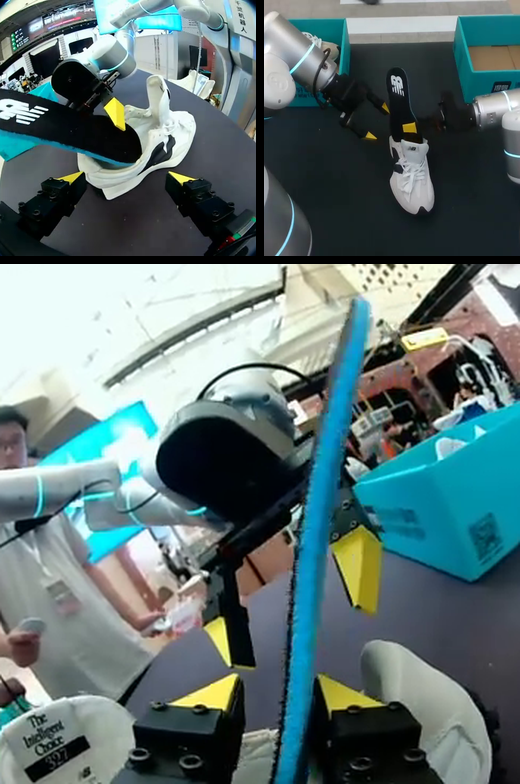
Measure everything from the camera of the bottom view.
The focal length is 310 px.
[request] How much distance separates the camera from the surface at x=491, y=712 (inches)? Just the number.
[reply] 5.2
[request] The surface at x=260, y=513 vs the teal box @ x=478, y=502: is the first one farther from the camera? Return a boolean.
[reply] false
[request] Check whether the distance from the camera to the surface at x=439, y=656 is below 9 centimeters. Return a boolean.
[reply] false
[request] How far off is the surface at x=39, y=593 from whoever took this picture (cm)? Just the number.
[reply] 68.1
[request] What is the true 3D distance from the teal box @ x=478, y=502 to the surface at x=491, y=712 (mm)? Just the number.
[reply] 222
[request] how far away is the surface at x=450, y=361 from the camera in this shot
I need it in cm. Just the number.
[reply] 433.3
